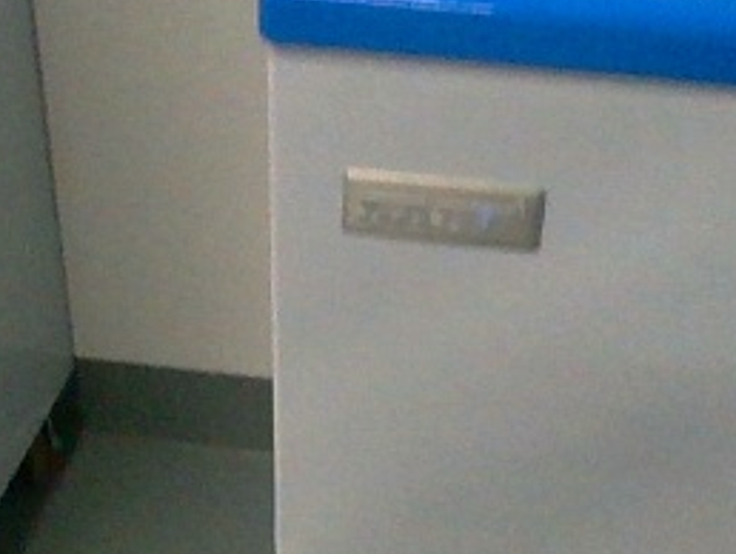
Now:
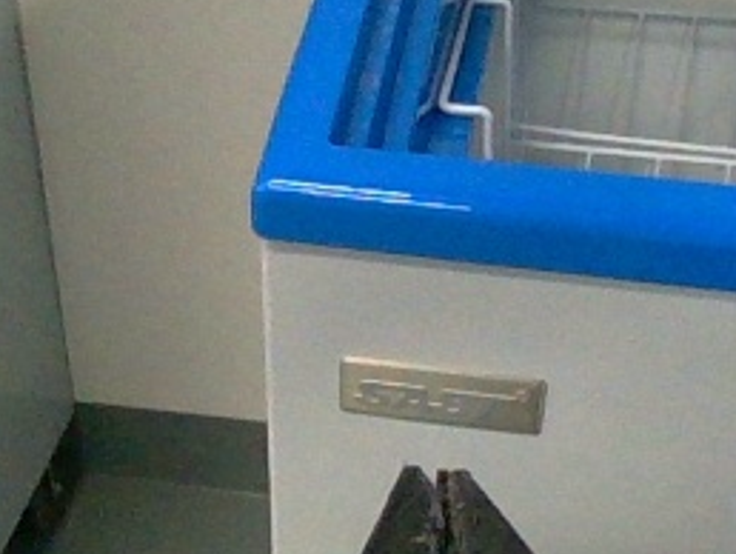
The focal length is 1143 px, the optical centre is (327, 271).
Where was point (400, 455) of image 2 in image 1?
[401, 278]
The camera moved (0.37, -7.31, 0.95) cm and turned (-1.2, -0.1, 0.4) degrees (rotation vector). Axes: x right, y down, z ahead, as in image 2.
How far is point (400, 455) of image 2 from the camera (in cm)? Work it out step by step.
In image 1: (401, 278)
Lens distortion: small
Without the rotation = (401, 278) rotated by (1.2, 0.1, -0.4) degrees = (403, 254)
Parallax in y = 254 - 455 = -201 px
Pixels from centre = 254 - 271 = -17 px
Depth = (focal length * move down - pixels from centre * move ahead) / parallax = (1143 * (-7.31) - (-17) * 0.95) / (-201) = (-8355.33 - (-16.15)) / (-201) = -8339.18 / (-201) = 41.5 cm
